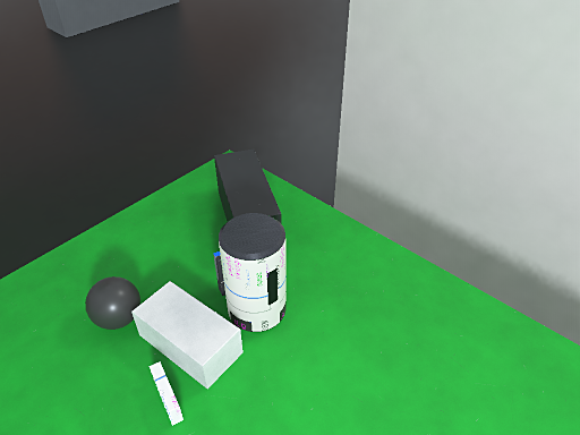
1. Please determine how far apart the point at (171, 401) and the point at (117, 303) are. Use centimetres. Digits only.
12.1
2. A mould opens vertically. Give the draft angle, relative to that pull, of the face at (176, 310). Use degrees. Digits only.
90
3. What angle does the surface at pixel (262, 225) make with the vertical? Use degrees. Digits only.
90
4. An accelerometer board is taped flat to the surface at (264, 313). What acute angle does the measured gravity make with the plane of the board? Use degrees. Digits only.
0
